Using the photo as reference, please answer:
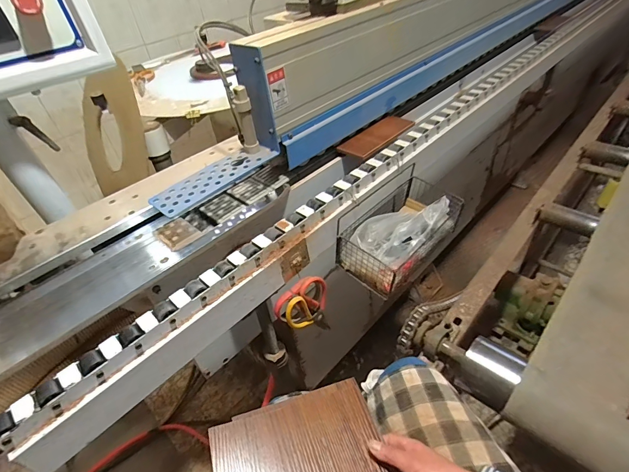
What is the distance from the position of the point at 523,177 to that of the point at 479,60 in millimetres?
1470

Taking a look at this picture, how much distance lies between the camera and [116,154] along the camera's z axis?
1.196m

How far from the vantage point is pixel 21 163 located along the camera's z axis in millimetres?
645

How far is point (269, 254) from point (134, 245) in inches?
9.09

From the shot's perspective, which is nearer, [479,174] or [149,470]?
[149,470]

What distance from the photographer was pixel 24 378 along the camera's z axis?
1243 millimetres

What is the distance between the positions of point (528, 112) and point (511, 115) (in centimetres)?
10.7

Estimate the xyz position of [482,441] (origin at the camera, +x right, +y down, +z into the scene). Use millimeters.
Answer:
(226, 275, 472)

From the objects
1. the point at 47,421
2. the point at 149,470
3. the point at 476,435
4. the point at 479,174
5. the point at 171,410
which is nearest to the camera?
the point at 47,421

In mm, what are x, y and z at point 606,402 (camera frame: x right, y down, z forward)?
(461, 263, 556)

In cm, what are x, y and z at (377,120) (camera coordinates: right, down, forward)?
(14.9, -27.3, 83.6)

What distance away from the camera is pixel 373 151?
0.740m

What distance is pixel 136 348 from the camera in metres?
0.455

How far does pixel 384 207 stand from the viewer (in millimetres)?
1049

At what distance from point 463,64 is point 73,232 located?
1.101 metres

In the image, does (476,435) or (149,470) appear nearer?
(476,435)

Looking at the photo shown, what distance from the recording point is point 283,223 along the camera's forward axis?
58.9 cm

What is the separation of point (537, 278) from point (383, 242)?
0.713 meters

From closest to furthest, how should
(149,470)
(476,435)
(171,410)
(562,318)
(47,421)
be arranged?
(47,421) → (476,435) → (562,318) → (149,470) → (171,410)

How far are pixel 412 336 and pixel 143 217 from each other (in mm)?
557

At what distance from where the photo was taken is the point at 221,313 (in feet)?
1.773

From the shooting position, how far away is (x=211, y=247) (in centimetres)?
58.6

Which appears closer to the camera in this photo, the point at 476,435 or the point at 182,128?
the point at 476,435
